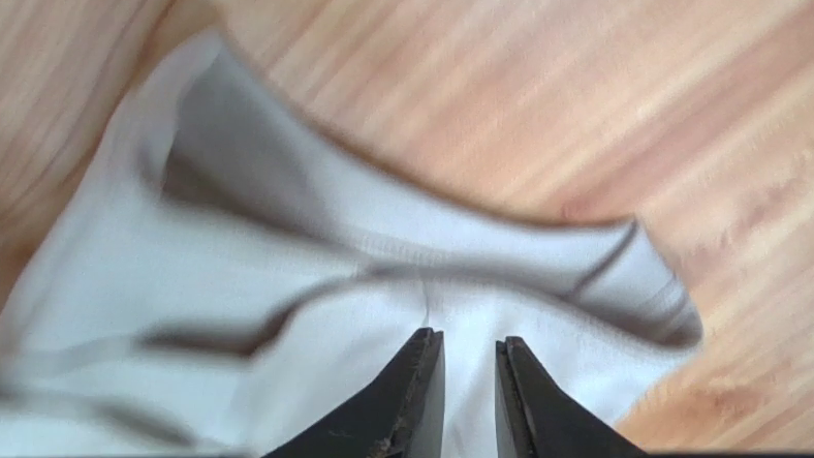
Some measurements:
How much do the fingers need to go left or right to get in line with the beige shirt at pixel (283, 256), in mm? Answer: 54 mm left, roughly.
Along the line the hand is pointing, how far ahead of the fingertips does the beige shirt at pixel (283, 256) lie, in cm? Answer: 4.6 cm along the approach axis.
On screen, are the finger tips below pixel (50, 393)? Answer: No.
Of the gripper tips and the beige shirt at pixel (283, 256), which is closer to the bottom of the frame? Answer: The gripper tips are closer to the bottom edge than the beige shirt at pixel (283, 256).
